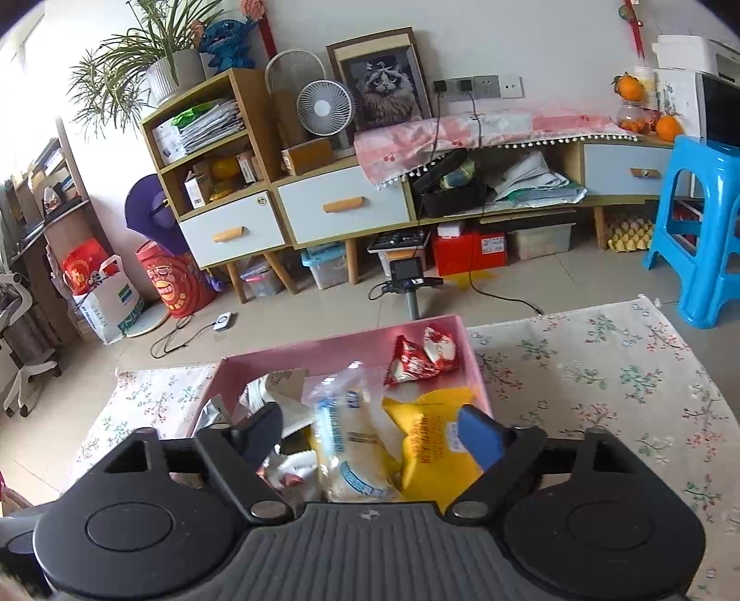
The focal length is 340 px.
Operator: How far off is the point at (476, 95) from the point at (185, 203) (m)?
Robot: I get 1.074 meters.
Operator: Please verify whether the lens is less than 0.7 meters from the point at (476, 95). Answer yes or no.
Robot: no
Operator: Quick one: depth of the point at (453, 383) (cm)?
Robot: Looks like 29.9 centimeters.
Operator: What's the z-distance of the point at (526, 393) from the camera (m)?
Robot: Its depth is about 0.274 meters.
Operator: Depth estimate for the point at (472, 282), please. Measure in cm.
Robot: 100.3 centimeters from the camera.
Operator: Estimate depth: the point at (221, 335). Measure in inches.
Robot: Approximately 44.2 inches.
